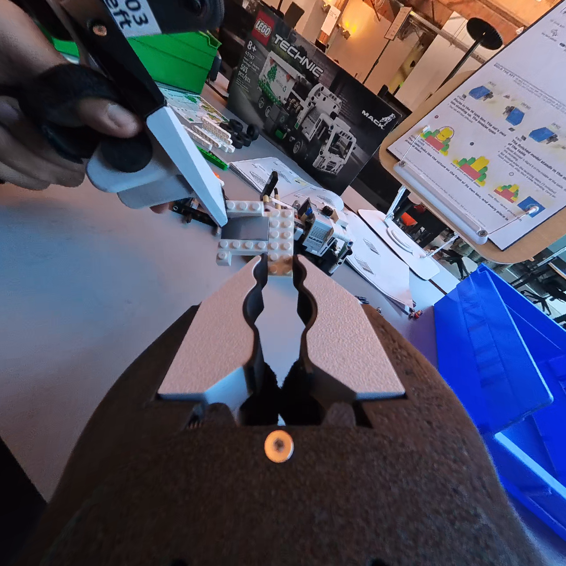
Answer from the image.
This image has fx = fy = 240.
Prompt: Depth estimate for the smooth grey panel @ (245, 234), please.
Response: ~15.5 centimeters

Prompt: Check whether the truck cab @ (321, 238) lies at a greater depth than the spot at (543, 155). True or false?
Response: false

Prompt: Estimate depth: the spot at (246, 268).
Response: ~11.8 centimeters

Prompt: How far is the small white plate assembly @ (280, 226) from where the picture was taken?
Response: ~15.6 centimeters

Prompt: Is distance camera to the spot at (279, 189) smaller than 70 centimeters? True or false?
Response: true

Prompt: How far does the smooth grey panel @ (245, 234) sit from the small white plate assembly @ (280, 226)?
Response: ~2.4 centimeters

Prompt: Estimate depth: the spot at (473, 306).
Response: ~33.8 centimeters

